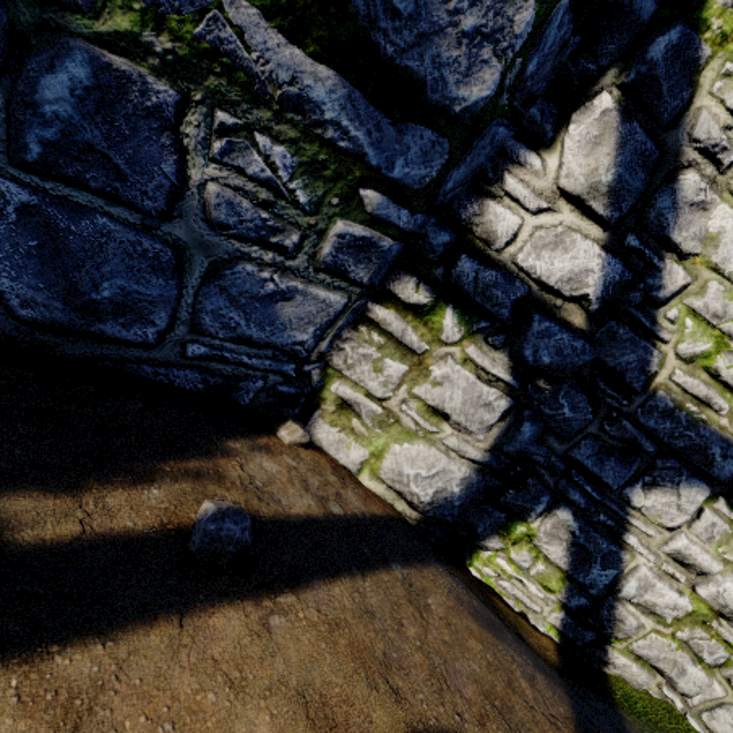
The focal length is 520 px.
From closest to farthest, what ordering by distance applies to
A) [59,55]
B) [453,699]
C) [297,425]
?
[59,55] < [453,699] < [297,425]

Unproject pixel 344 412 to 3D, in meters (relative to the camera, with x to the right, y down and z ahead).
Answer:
(-0.16, 0.36, 3.90)

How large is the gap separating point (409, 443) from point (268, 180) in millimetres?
2045

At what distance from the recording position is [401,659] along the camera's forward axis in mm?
2441

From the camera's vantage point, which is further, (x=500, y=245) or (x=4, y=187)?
(x=500, y=245)

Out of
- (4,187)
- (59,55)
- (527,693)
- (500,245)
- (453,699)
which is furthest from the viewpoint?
(500,245)

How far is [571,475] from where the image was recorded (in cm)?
377

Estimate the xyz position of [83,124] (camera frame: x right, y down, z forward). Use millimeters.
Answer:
(-1127, -957, 2193)

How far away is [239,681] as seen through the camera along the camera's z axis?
1895 mm

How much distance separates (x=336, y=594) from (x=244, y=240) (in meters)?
1.89

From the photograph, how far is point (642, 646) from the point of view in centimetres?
395

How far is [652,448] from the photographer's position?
3.56 meters

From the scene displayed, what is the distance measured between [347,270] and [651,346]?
2093 millimetres

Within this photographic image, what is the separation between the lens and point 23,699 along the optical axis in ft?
4.98

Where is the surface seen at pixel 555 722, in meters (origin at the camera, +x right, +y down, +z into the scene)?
(1.08, 2.03, 2.76)

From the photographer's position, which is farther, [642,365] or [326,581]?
[642,365]

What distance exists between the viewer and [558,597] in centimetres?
406

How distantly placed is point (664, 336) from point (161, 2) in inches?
128

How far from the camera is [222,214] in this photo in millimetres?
2669

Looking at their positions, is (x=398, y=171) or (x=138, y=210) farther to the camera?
(x=398, y=171)

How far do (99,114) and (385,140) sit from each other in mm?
1285

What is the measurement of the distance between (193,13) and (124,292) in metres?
1.30

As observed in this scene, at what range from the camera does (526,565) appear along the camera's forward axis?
4044 mm
